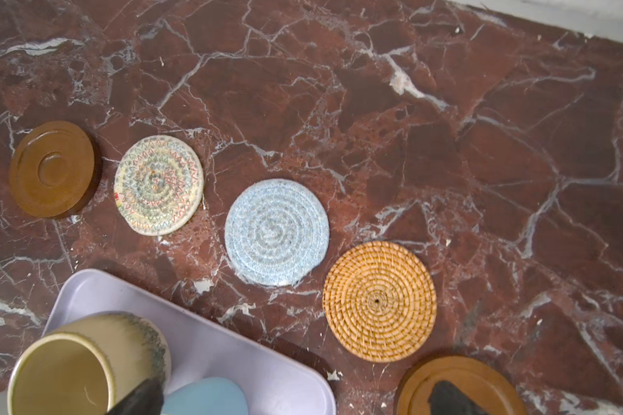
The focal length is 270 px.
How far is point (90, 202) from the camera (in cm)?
31.7
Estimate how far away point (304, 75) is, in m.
0.306
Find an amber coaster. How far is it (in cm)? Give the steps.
Location: (54, 172)
Opposite edges: (36, 127), (70, 214)
Apparent size = sqrt((70 - 36)**2 + (214 - 127)**2) = 93 px
True size ~ 11.3 cm
Distance = focal length * true size / apparent size = 270 * 11.3 / 93 = 32.8 cm
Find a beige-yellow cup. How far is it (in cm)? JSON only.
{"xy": [86, 364], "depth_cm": 24.7}
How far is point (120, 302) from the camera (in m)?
0.293
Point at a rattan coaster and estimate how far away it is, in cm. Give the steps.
Location: (378, 289)
Opposite edges: (327, 319), (433, 284)
Apparent size = sqrt((433 - 327)**2 + (319 - 284)**2) = 112 px
True size ~ 10.6 cm
Distance = focal length * true size / apparent size = 270 * 10.6 / 112 = 25.6 cm
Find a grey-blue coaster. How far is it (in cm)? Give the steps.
Location: (276, 227)
Opposite edges: (277, 179), (277, 286)
Apparent size = 286 - 179 = 107 px
True size ~ 10.4 cm
Distance = focal length * true size / apparent size = 270 * 10.4 / 107 = 26.2 cm
